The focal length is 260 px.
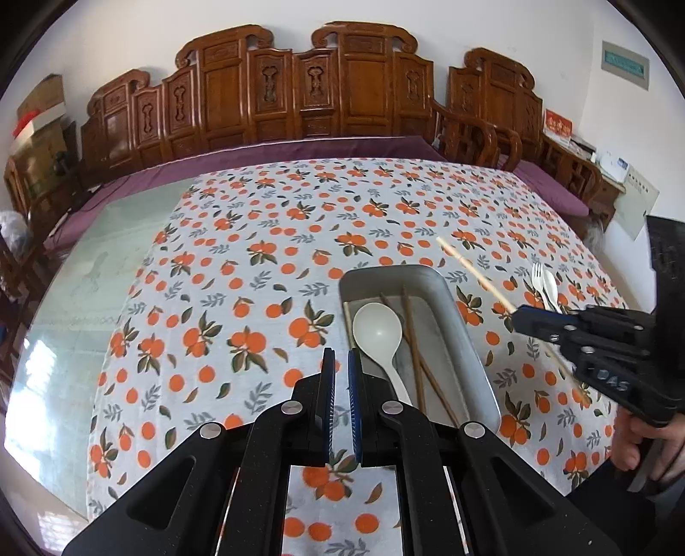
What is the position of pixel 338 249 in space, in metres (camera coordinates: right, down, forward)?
(-0.005, -0.063, 0.397)

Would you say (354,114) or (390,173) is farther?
(354,114)

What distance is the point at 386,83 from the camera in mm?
986

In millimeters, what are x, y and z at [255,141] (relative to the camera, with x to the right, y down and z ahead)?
(-429, -739, 1102)

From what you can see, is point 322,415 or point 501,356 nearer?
point 322,415

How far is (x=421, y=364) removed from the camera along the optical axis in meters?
0.272

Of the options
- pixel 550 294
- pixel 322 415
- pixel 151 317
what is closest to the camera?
pixel 322 415

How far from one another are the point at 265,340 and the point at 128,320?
23.2 cm

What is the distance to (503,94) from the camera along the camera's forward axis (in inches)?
38.56

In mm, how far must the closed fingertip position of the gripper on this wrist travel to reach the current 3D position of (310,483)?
156

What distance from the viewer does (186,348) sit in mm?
278

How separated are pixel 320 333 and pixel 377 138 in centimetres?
113.2

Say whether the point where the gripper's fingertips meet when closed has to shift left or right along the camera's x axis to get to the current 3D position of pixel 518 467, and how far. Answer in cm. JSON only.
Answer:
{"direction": "right", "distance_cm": 4.6}

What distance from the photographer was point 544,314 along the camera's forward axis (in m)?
0.148

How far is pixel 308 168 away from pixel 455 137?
0.727 metres

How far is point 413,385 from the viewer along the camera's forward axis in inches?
10.15

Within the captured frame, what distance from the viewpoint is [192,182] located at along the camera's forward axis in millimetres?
585

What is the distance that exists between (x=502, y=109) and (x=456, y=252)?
1.392 meters

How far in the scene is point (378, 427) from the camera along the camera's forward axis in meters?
0.075

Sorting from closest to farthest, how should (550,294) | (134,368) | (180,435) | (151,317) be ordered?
(180,435)
(134,368)
(151,317)
(550,294)

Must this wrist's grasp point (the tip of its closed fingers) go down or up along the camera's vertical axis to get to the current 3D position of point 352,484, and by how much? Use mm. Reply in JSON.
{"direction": "down", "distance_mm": 141}

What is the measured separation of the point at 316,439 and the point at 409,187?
1.863 ft

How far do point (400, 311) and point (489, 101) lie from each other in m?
1.501

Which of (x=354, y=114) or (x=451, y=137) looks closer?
(x=451, y=137)

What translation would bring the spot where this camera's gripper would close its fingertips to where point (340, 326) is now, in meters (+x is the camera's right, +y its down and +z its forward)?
(-0.002, 0.007, 0.176)

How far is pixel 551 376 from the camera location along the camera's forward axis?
25.2cm

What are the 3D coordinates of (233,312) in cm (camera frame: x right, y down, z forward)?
(-13.9, 2.7, 31.7)
